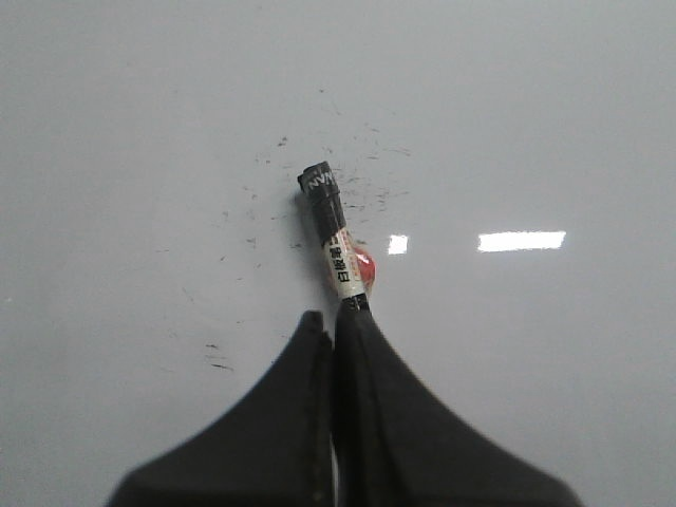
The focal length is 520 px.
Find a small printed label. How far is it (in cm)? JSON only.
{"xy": [341, 258], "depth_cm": 27.7}
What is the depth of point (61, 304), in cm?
32.3
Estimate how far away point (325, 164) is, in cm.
30.4
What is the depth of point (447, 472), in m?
0.061
